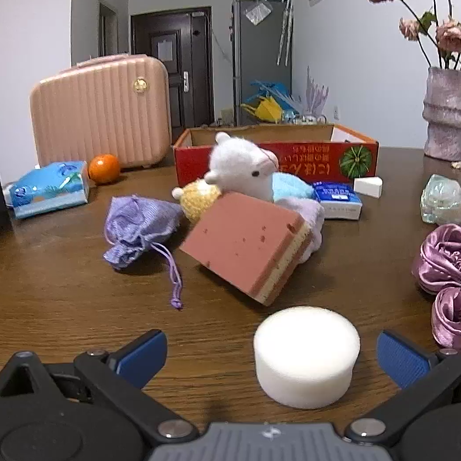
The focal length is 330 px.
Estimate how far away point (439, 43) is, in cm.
52.7
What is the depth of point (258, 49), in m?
2.705
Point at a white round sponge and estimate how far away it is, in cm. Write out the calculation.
Pixel: (307, 356)
Opposite edges: (255, 357), (357, 357)
Size in pixels = 357 - 255 = 102 px
Physical size ≈ 5.5 cm
Depth = focal length · physical size / size in pixels = 330 · 5.5 / 102 = 17.8 cm
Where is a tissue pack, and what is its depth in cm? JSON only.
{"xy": [50, 188], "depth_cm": 42.6}
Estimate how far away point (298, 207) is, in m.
0.319
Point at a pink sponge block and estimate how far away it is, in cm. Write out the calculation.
Pixel: (246, 250)
Opposite edges: (223, 279), (272, 203)
Size in pixels = √((272 - 223)² + (279 - 203)²) = 90 px
Physical size ≈ 7.0 cm
Depth = focal length · physical size / size in pixels = 330 · 7.0 / 90 = 25.7 cm
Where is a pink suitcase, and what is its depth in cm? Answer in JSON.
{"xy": [98, 111], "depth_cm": 54.9}
